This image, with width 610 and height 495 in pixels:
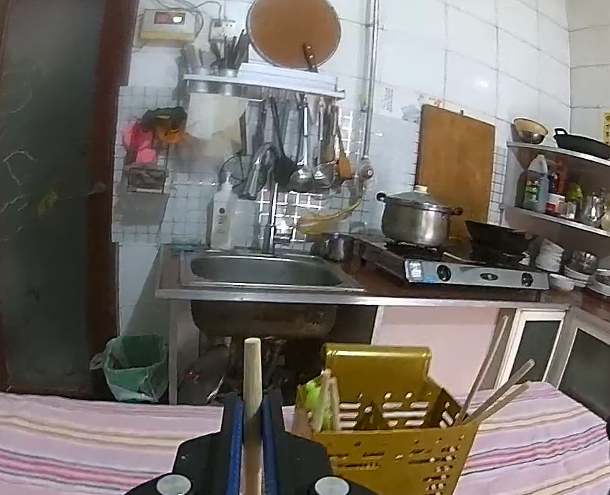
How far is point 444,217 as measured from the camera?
1.39 meters

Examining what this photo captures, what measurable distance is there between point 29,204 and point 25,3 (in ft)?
2.79

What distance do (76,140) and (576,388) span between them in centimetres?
217.2

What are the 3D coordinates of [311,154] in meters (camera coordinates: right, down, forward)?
(0.029, -0.348, 1.551)

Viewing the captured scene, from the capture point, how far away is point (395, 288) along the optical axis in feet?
4.16

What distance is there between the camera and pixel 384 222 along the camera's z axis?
4.783ft

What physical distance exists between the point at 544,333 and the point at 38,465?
1667 millimetres

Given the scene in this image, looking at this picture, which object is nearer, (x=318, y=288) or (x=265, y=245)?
(x=318, y=288)

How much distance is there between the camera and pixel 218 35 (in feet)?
4.64

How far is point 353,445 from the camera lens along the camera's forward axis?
29.5cm

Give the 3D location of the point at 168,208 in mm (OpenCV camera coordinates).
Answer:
(-501, -153, 1505)

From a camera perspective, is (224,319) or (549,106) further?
(549,106)

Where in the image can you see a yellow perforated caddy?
[395, 455]

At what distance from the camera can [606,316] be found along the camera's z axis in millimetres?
1349

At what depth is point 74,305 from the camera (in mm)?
1484

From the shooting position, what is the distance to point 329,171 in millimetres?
1588

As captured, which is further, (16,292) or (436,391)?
(16,292)

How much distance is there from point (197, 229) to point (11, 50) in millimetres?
1071
